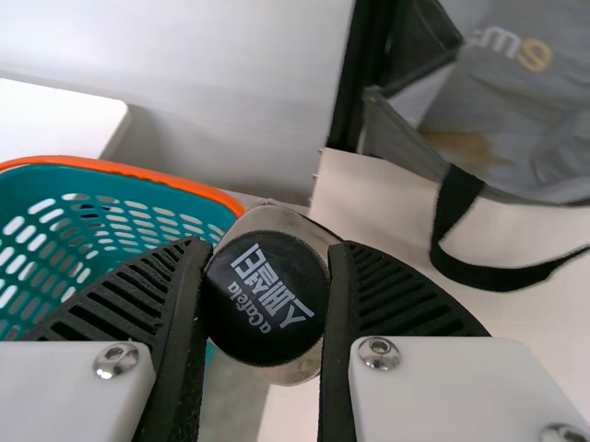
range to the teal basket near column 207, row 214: 37.6 cm.
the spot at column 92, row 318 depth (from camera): 8.3 cm.
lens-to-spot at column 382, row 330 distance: 8.1 cm.
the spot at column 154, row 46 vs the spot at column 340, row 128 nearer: The spot at column 340, row 128.
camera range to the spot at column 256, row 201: 58.6 cm.
